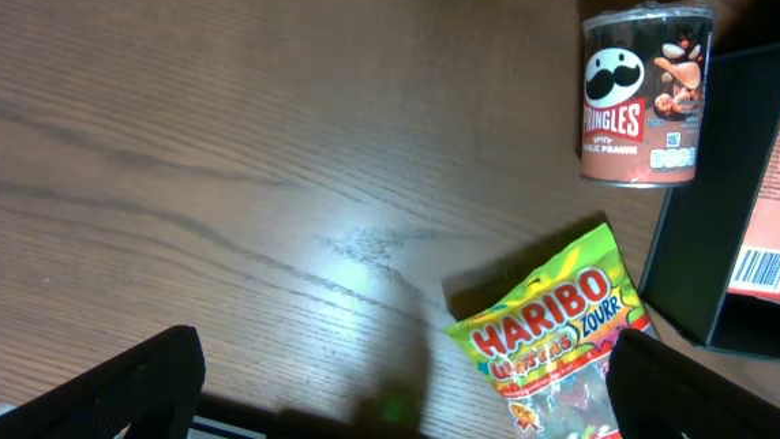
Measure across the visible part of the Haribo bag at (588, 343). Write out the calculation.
Physical span ≈ 12.3 cm
Edge pixels: (507, 399), (642, 307)
Apparent span = √((642 - 507)² + (399 - 307)²) = 163 px
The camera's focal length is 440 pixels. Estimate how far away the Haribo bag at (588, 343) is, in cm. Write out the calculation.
Distance = focal length × physical span / apparent span = 440 × 12.3 / 163 = 33.2 cm
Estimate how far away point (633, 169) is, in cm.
26.0
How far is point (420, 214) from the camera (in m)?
0.339
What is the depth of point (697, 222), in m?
0.287
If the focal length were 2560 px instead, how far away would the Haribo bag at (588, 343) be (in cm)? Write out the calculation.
Distance = focal length × physical span / apparent span = 2560 × 12.3 / 163 = 193.2 cm
